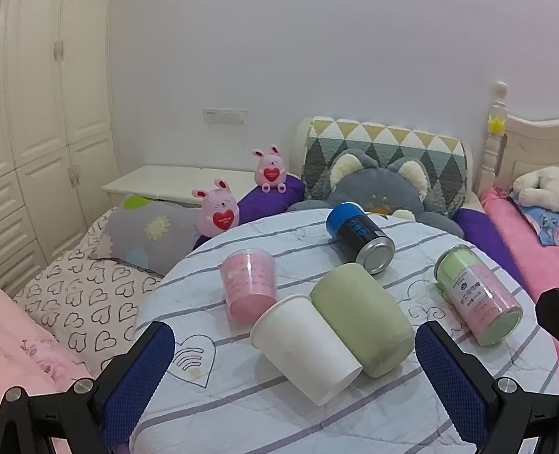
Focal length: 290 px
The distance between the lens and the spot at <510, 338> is 0.257 metres.
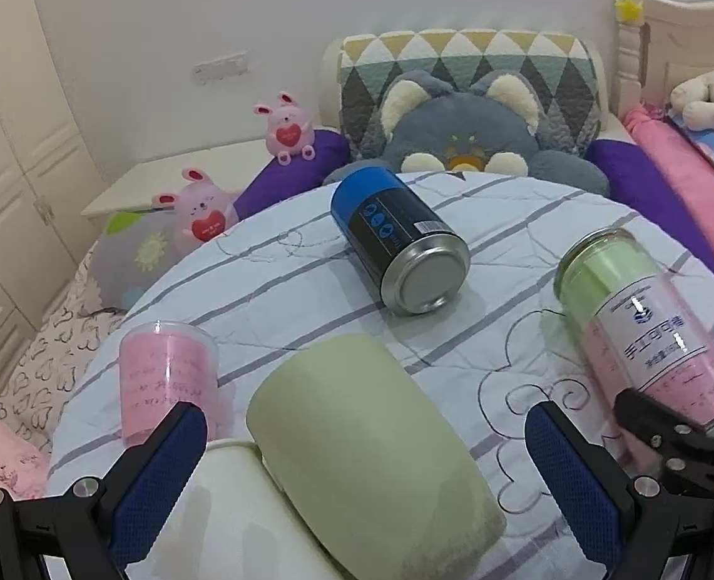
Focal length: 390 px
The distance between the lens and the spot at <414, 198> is 0.260 metres.
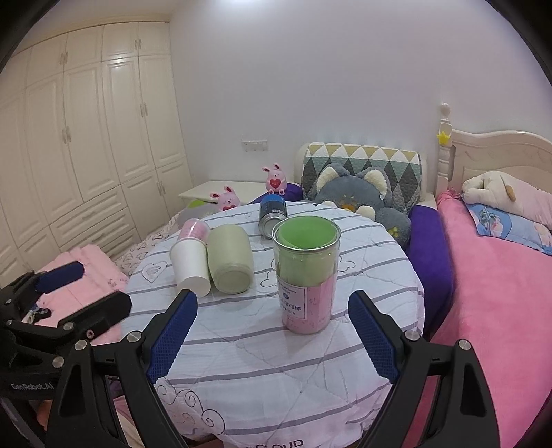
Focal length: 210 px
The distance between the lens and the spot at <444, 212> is 0.742 metres.
